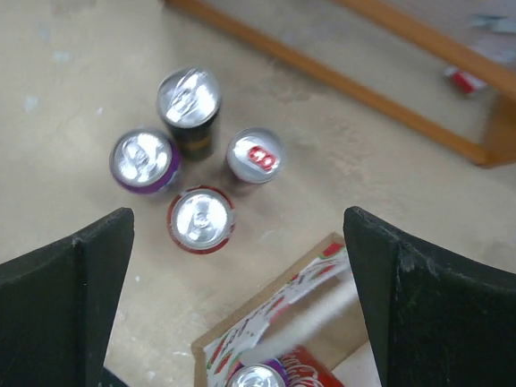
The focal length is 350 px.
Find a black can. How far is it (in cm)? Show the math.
Pixel: (188, 95)
Edges: (159, 114), (218, 114)
Apparent size = 218 - 159 = 59 px
Actual size ~ 5.0 cm
Distance = focal length * actual size / apparent size = 350 * 5.0 / 59 = 29.7 cm
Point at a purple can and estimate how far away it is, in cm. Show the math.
Pixel: (144, 158)
Edges: (109, 161), (180, 161)
Apparent size = 180 - 109 = 71 px
Actual size ~ 6.4 cm
Distance = focal length * actual size / apparent size = 350 * 6.4 / 71 = 31.5 cm
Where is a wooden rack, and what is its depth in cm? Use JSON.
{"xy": [500, 147], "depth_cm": 44.9}
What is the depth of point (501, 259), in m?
0.47
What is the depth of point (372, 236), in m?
0.12
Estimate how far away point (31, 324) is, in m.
0.08
